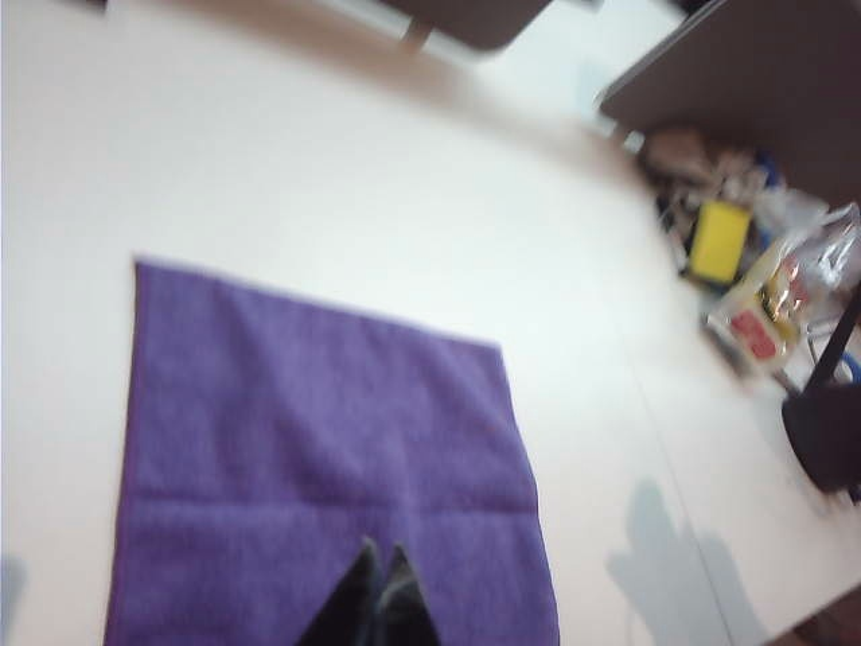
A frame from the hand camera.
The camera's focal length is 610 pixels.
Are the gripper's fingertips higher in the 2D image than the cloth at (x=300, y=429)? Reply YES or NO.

NO

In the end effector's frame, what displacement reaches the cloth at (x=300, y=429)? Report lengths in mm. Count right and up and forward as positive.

-80, -161, 234

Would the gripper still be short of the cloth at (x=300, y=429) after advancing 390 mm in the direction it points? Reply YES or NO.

NO

